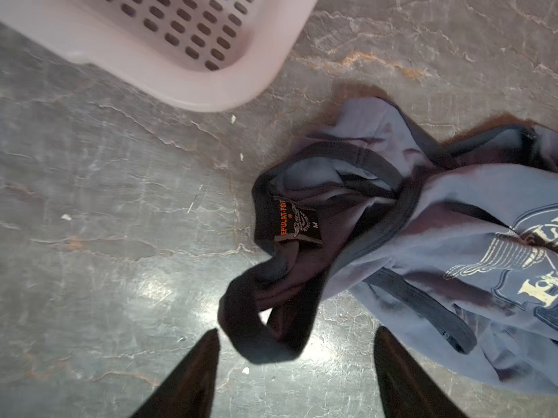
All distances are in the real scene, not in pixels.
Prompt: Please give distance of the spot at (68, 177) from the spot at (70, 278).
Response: 7.2 cm

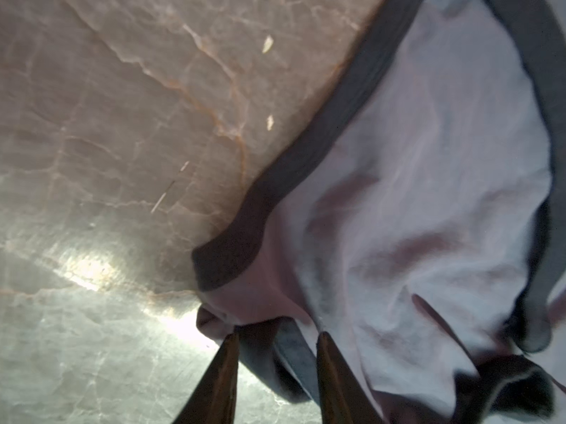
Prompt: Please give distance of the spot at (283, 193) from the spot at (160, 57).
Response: 7.1 cm

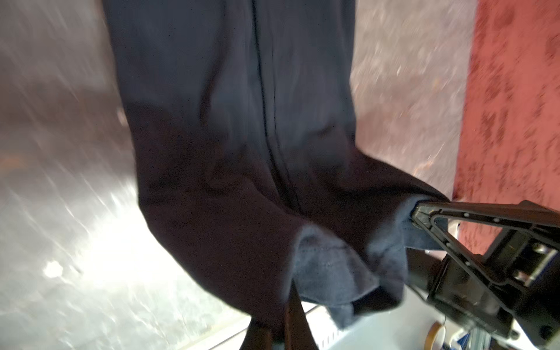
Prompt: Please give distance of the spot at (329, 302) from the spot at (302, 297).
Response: 1.7 cm

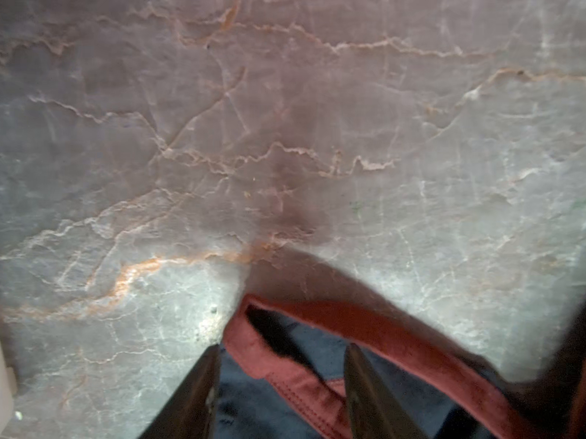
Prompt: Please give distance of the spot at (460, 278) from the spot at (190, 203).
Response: 12.6 cm

